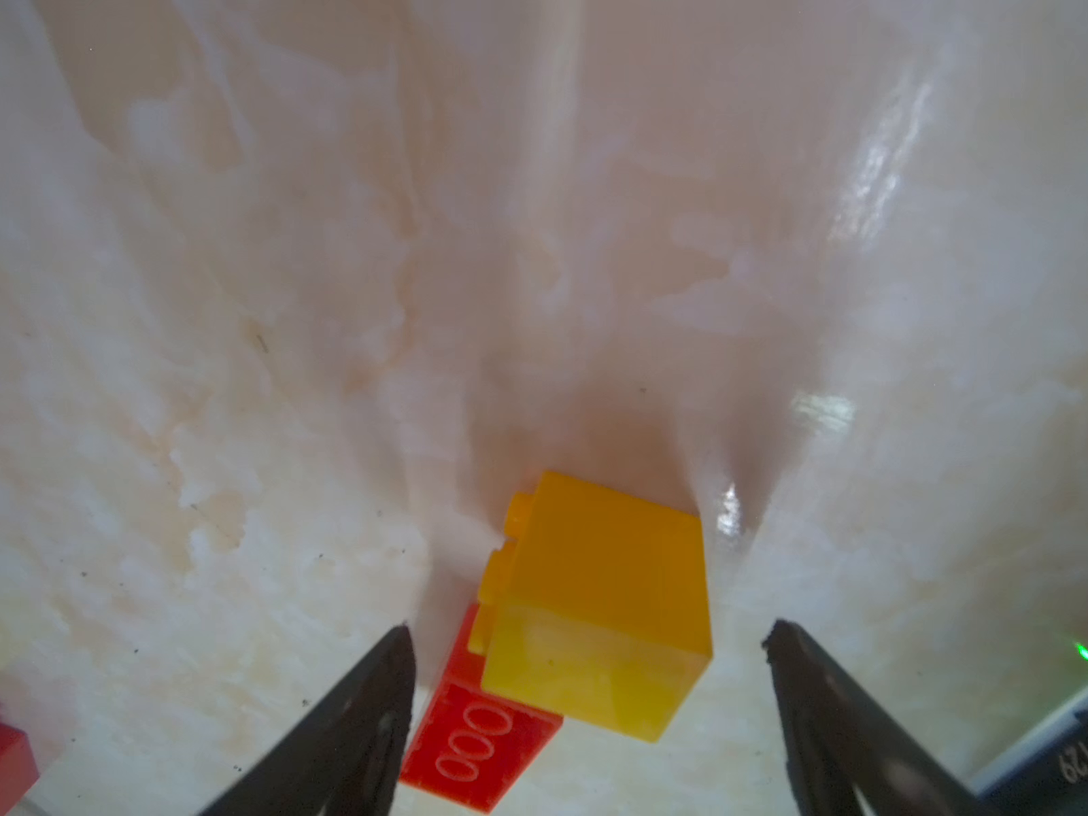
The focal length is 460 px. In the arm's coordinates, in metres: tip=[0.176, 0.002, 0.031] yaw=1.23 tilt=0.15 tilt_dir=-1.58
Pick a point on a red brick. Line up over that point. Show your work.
Red brick: at (477, 736)
Where the gripper would land: (589, 658)
Error right in the picture ≈ -0.030 m
Error up in the picture ≈ -0.045 m
Picture right, in the arm's axes = (cos(yaw), sin(yaw)) = (cos(1.23), sin(1.23)) = (0.334, 0.942)
Picture up, in the arm's axes = (-sin(yaw), cos(yaw)) = (-0.942, 0.334)
Move = error right × picture right + error up × picture up = -0.030 × (0.334, 0.942) + (-0.045) × (-0.942, 0.334) = (0.032, -0.043) m
Goal = tip + move = (0.176, 0.002) + (0.032, -0.043) = (0.208, -0.041) m
Length of the move = √(0.032² + (-0.043)²) = 0.054 m
Already lined up (within 0.02 m)? 0.054 ≥ 0.02, so no
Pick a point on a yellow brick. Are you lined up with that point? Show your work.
Yellow brick: at (604, 602)
Where the gripper would land: (589, 658)
Error right in the picture ≈ 0.003 m
Error up in the picture ≈ 0.020 m
Picture right, in the arm's axes = (cos(yaw), sin(yaw)) = (cos(1.23), sin(1.23)) = (0.334, 0.942)
Picture up, in the arm's axes = (-sin(yaw), cos(yaw)) = (-0.942, 0.334)
Move = error right × picture right + error up × picture up = 0.003 × (0.334, 0.942) + 0.020 × (-0.942, 0.334) = (-0.018, 0.010) m
Goal = tip + move = (0.176, 0.002) + (-0.018, 0.010) = (0.158, 0.012) m
Length of the move = √((-0.018)² + 0.010²) = 0.021 m
Lined up (within 0.02 m)? 0.021 ≥ 0.02, so no
